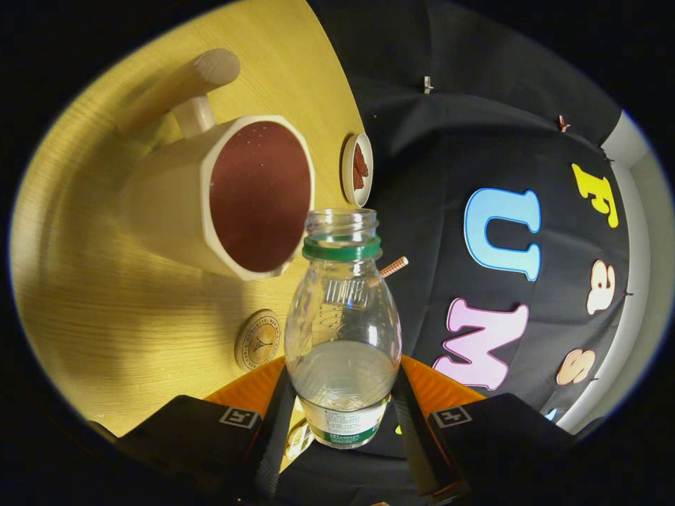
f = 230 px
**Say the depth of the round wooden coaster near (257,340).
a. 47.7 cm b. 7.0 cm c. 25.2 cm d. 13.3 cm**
c

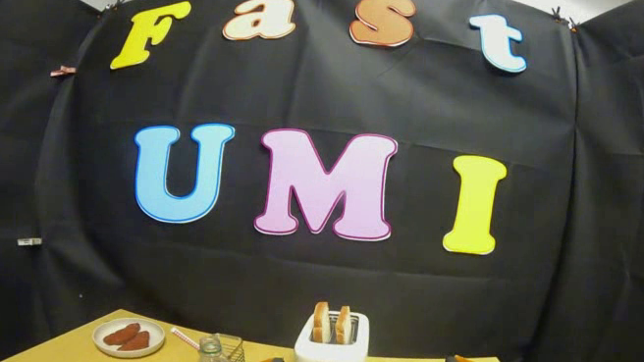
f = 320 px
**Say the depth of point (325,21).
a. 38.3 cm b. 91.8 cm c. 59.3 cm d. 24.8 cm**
b

